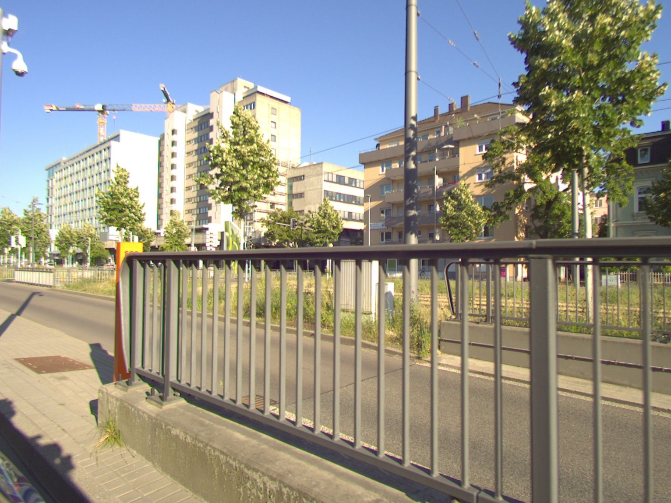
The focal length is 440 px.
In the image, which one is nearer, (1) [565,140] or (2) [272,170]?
(1) [565,140]

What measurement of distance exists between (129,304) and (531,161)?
35.3 metres

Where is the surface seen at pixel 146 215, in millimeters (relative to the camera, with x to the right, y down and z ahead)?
(-9426, -1755, 22069)

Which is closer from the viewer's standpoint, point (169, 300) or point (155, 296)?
point (169, 300)

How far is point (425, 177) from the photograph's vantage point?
4860cm

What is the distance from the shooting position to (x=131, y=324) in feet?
33.9

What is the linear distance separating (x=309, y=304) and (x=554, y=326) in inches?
194

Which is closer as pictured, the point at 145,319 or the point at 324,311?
the point at 324,311

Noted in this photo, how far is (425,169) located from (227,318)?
129 feet

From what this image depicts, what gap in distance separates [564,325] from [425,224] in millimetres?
40834

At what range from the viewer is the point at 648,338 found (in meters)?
6.53

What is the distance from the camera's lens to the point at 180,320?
1088 centimetres

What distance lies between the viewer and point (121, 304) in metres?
14.6

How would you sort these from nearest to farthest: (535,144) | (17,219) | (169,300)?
(535,144) < (169,300) < (17,219)

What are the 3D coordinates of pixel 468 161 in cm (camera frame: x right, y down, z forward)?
(1346, -877, 4347)

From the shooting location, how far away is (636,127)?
725cm

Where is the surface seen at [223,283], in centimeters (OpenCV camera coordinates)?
(-344, 96, 1358)

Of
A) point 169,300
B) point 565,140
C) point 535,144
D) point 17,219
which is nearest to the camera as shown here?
point 565,140

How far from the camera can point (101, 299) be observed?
1622cm

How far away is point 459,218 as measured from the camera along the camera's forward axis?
2331cm

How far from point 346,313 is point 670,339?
563 centimetres

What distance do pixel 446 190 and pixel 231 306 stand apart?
121ft

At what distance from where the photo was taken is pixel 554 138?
285 inches
